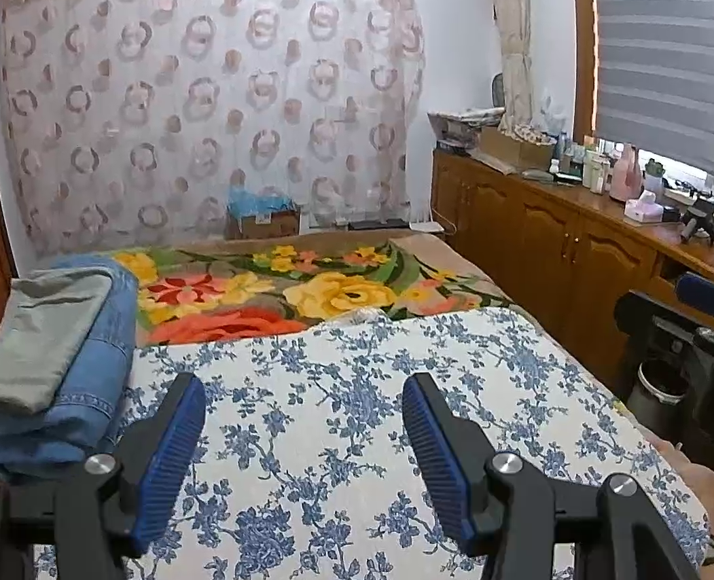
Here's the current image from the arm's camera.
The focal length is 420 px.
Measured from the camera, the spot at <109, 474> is 6.7 cm away.
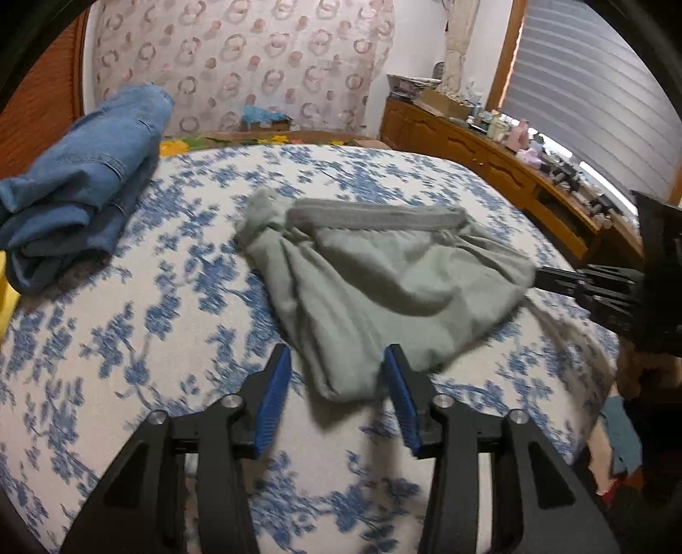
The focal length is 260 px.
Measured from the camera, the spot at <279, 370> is 9.7 cm away.
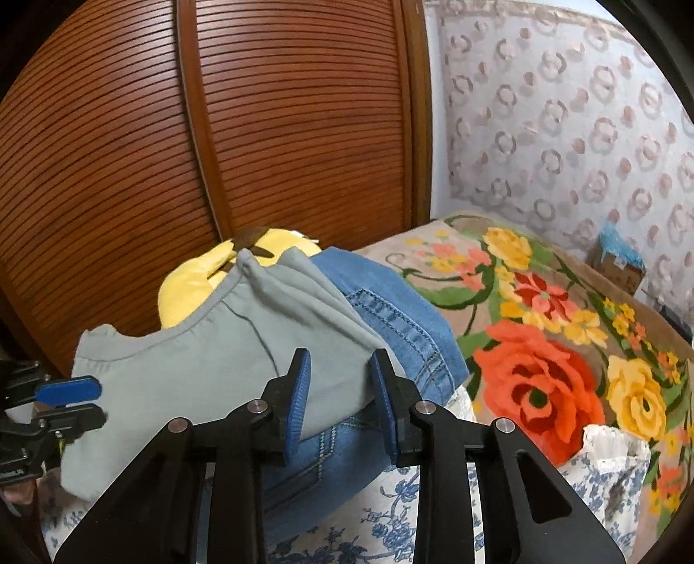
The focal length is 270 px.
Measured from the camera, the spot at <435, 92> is 139.9 cm away.
